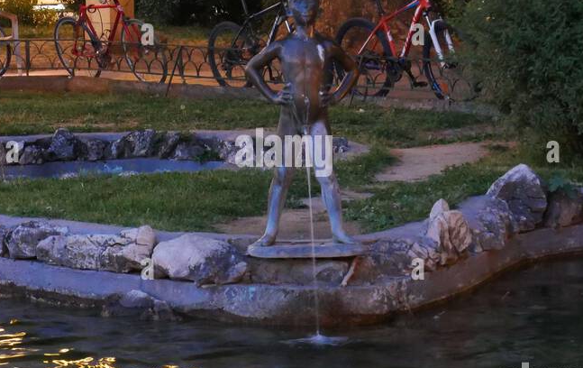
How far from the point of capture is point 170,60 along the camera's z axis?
62.4ft

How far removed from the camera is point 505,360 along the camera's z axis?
767cm

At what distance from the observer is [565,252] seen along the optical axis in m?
10.3

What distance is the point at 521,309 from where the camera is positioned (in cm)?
874

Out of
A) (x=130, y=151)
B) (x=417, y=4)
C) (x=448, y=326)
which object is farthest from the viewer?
(x=417, y=4)

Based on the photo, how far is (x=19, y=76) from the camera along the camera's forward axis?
63.3ft

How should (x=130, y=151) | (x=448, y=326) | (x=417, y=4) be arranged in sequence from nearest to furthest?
(x=448, y=326), (x=130, y=151), (x=417, y=4)

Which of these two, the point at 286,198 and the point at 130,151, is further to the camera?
the point at 130,151

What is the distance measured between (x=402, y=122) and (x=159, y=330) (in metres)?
6.55

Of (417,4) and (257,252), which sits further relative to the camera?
(417,4)

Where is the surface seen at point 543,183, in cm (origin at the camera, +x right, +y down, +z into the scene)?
(169, 0, 1036)

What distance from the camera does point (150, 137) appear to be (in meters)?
13.4

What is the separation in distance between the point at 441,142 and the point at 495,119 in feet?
2.63

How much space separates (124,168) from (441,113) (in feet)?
11.7

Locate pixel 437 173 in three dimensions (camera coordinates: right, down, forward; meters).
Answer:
(1.10, -0.08, 11.64)

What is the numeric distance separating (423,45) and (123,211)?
7695mm

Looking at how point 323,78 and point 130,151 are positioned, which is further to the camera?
point 130,151

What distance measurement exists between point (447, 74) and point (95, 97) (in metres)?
4.31

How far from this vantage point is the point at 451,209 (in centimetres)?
954

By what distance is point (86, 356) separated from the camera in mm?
7817

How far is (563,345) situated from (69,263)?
9.71 ft

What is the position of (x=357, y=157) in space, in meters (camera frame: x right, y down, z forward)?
(0.52, -0.21, 12.27)

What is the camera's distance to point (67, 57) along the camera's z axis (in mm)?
21310
